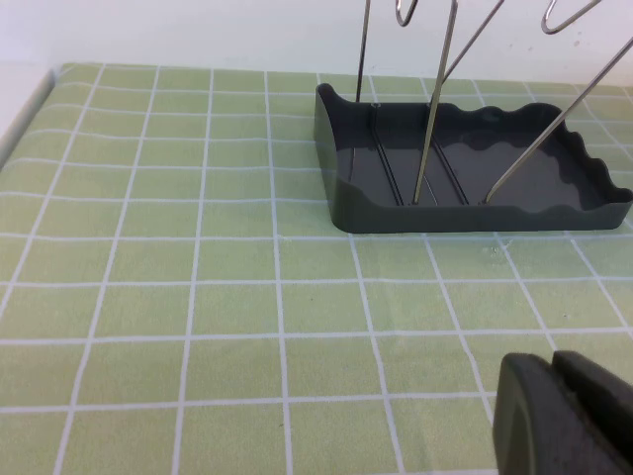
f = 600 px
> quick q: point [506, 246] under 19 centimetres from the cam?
no
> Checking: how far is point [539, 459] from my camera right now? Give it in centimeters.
7.7 centimetres
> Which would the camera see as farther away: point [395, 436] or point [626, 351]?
point [626, 351]
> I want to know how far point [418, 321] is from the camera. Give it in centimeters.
34.9 centimetres
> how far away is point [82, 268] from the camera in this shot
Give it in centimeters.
36.6 centimetres
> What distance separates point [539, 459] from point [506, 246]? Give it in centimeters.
34.6 centimetres
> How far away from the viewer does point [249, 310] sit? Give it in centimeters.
34.7 centimetres
